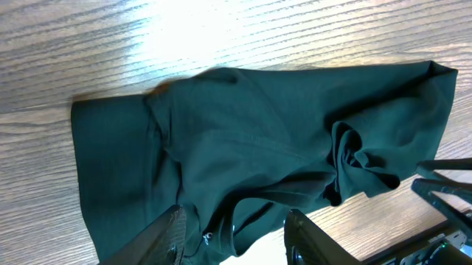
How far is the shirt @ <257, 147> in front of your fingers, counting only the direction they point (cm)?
13.3 centimetres
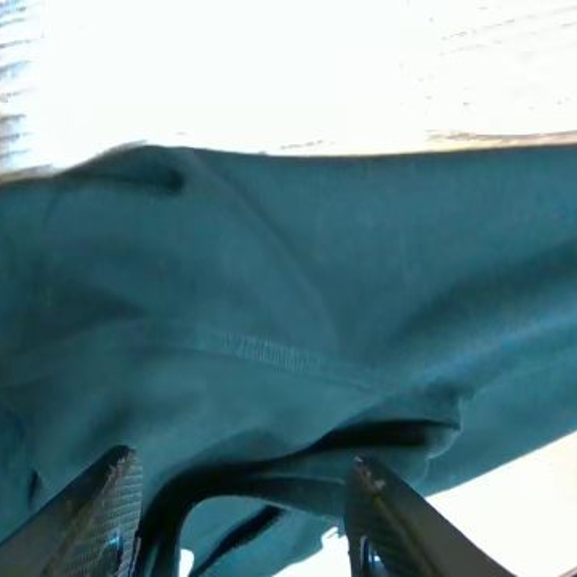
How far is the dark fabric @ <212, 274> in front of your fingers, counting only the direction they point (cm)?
10.6 centimetres
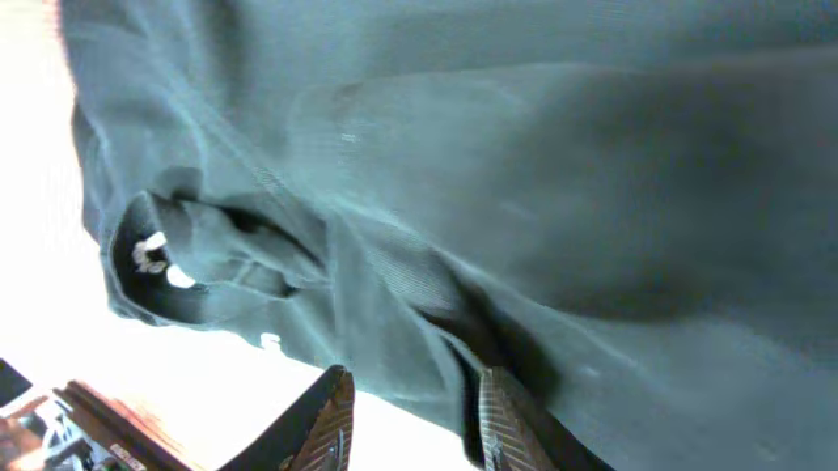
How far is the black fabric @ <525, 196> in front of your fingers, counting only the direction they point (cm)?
6.4 centimetres
